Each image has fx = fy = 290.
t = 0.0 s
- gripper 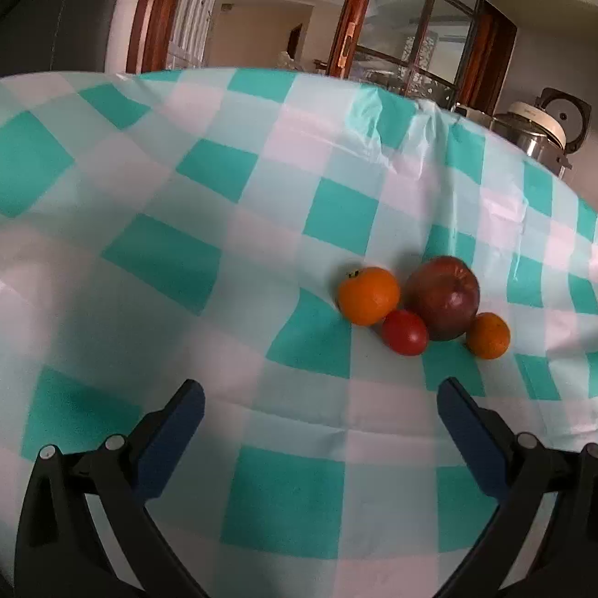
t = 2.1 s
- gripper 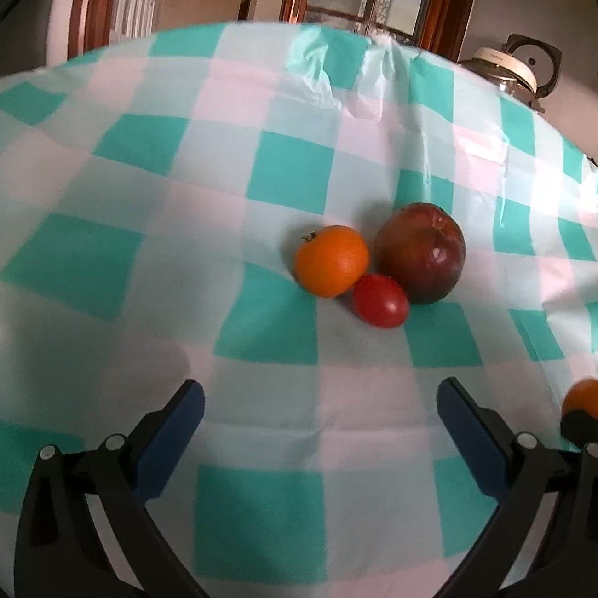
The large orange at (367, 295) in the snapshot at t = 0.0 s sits 8 inches from the camera.
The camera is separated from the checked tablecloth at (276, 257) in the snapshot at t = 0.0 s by 8 inches.
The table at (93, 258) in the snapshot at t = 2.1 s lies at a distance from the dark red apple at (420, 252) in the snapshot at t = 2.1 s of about 7 inches.
